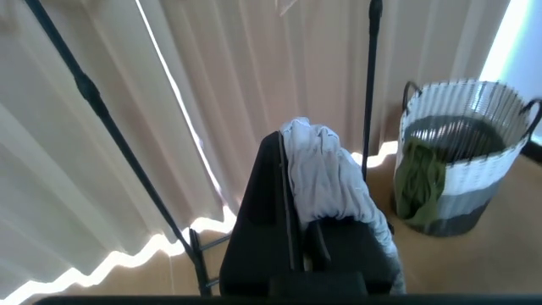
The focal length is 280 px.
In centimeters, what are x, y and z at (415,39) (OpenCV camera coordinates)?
(58.2, -44.4, 109.7)

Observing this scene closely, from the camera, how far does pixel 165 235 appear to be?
1.222 metres

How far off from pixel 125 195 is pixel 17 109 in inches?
17.57

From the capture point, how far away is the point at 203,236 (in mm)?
1269

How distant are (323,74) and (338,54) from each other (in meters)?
0.087

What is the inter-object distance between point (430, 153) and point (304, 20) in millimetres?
562

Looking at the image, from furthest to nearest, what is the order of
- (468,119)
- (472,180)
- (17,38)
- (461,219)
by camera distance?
(468,119) > (461,219) > (472,180) > (17,38)

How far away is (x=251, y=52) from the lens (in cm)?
91.0

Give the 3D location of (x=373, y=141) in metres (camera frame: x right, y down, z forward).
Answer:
(0.515, -0.052, 1.357)

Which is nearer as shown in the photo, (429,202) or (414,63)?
(429,202)

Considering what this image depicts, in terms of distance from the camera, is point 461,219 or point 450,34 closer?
point 461,219

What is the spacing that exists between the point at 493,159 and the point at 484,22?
2.506 ft

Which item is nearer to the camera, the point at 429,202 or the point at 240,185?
the point at 429,202

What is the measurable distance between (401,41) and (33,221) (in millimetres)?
1501

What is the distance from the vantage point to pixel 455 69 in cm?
128.6

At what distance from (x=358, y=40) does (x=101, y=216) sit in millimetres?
1159

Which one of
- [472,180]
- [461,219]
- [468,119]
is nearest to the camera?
[472,180]

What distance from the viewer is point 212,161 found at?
1071 millimetres

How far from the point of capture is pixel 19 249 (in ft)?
3.336

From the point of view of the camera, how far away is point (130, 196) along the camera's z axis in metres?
1.067

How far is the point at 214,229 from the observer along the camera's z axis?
1.288 m

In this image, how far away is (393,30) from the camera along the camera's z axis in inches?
40.65

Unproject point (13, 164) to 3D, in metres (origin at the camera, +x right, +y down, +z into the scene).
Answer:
(-0.777, 0.041, 0.845)
